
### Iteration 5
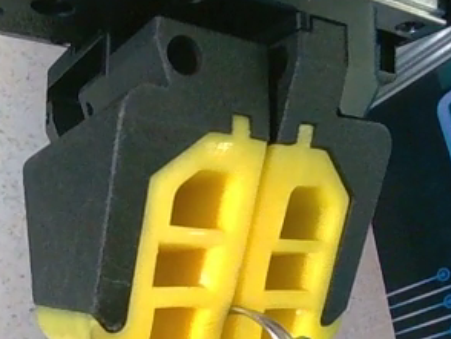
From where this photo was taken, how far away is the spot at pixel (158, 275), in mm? About 98 millimetres.
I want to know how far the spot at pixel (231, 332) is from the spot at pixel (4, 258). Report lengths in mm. 395 millimetres or so.
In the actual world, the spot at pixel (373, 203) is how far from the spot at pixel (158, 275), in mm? Estimated: 43 millimetres.
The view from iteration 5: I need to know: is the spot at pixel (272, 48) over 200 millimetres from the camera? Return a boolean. False

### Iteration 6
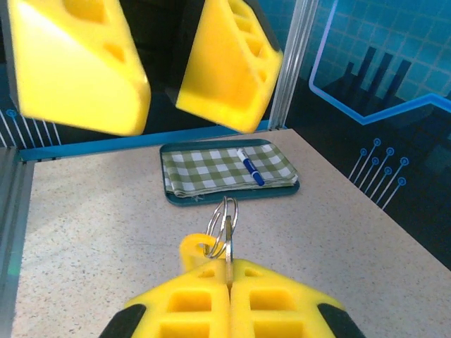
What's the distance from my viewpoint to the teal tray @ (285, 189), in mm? 631 millimetres.

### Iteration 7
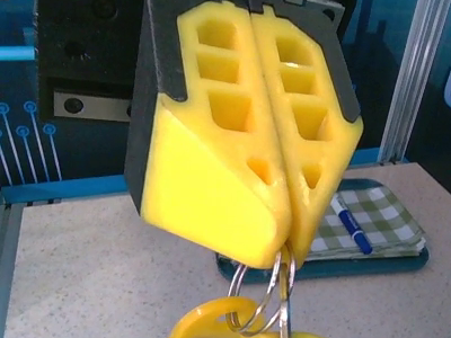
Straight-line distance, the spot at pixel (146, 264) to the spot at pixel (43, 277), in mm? roughly 124 millimetres

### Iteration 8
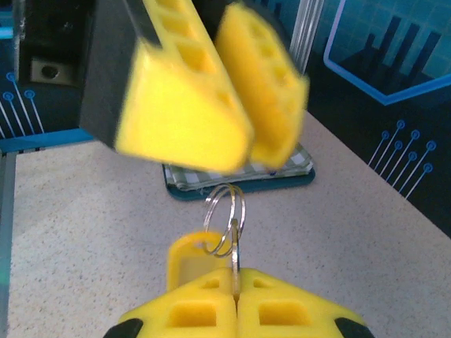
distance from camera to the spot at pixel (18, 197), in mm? Maybe 535 millimetres.
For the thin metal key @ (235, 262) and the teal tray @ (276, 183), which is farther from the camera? That would be the teal tray.
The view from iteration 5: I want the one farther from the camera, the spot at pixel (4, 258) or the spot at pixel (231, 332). Farther: the spot at pixel (4, 258)
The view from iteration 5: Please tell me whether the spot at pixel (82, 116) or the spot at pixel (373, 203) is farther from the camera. The spot at pixel (82, 116) lies farther out.
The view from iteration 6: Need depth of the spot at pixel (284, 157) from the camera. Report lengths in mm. Depth: 705 millimetres.
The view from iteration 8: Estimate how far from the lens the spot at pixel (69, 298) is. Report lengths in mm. Close to 415 millimetres.
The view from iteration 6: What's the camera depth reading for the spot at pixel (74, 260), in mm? The camera is 441 millimetres from the spot at pixel (74, 260).
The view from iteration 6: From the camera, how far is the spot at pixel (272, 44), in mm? About 114 millimetres from the camera.
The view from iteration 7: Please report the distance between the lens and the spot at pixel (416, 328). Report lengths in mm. It's roughly 510 millimetres from the lens.
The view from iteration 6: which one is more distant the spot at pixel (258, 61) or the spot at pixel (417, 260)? The spot at pixel (417, 260) is the more distant one.
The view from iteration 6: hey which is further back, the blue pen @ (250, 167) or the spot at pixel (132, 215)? The blue pen @ (250, 167), it's more distant.
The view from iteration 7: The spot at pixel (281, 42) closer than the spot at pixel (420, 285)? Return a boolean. True
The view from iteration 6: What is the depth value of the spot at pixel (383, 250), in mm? 532 millimetres, roughly.
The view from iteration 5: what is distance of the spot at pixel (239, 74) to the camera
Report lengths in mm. The depth is 98 millimetres.
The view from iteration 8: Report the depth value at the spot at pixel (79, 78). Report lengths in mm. It's 133 millimetres away.
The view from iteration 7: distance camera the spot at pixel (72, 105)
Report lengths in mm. About 157 millimetres.
